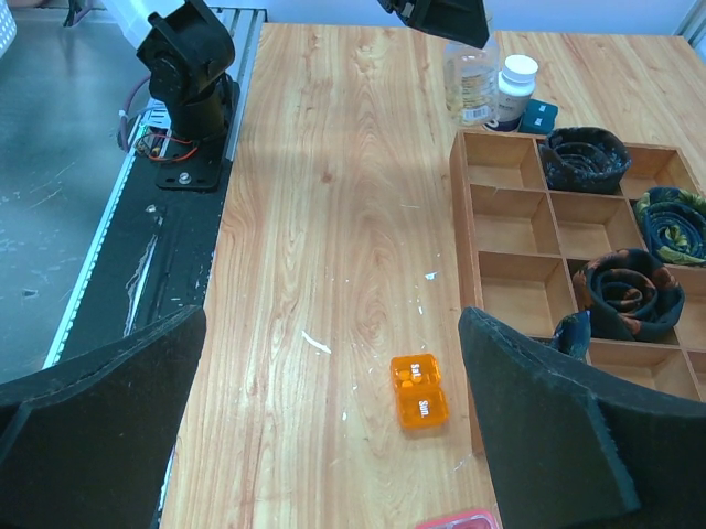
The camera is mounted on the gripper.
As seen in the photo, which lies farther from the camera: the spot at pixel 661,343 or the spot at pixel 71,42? The more distant is the spot at pixel 71,42.
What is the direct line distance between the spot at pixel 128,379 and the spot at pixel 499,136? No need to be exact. 48cm or so.
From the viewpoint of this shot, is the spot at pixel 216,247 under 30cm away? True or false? False.
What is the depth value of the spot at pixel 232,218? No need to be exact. Somewhere near 47cm.
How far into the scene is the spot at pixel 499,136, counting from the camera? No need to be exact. The spot at pixel 499,136 sits about 49cm away.
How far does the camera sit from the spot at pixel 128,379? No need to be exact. The depth is 10cm.
